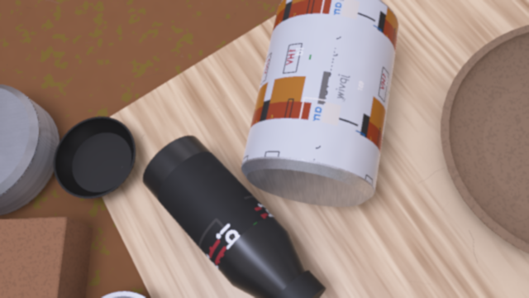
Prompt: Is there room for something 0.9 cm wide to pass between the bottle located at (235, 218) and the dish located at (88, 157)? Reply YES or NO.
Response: YES

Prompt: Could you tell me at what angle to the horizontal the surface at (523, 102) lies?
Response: ~0 degrees

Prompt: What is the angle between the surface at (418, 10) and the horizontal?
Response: ~0 degrees

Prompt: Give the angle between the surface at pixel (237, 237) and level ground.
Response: ~4 degrees

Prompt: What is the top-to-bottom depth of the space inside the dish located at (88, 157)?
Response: ~1.1 cm

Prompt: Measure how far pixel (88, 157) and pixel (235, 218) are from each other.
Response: ~12.8 cm

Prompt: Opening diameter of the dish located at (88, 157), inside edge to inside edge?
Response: ~5.4 cm

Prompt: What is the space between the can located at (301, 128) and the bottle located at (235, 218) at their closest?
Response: ~0.4 cm

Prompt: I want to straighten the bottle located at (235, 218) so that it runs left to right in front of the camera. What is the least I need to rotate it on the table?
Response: ~47 degrees

